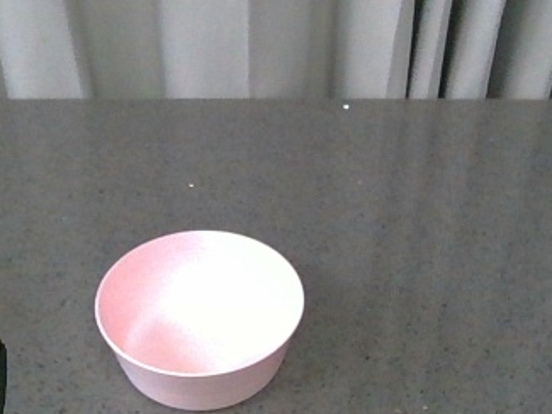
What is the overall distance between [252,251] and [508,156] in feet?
1.028

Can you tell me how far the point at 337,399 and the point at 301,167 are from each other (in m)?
0.263

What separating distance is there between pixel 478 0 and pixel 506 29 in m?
0.058

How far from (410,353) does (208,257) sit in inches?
5.62

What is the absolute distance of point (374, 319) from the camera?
1.472ft

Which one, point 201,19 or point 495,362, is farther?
point 201,19

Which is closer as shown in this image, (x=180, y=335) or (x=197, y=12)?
(x=180, y=335)

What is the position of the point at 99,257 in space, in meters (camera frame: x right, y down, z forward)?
(-0.130, 0.037, 0.490)

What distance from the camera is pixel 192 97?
2.382 feet

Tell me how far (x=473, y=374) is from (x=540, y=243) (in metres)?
0.158

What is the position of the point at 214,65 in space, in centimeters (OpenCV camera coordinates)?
(-6.4, -14.7, 69.9)

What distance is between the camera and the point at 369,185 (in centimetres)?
58.9

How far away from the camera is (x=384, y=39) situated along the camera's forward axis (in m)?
0.674

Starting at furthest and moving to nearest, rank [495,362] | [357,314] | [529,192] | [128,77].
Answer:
1. [128,77]
2. [529,192]
3. [357,314]
4. [495,362]

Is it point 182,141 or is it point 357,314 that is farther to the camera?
point 182,141

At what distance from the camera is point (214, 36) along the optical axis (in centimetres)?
67.9

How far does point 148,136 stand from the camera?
0.653 metres

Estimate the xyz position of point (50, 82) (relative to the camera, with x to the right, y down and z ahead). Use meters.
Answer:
(-0.242, -0.134, 0.707)

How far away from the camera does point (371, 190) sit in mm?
581

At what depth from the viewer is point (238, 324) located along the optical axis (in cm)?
43.6

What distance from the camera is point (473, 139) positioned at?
26.23 inches

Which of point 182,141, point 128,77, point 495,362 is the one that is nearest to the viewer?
point 495,362

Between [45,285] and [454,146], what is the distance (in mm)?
398
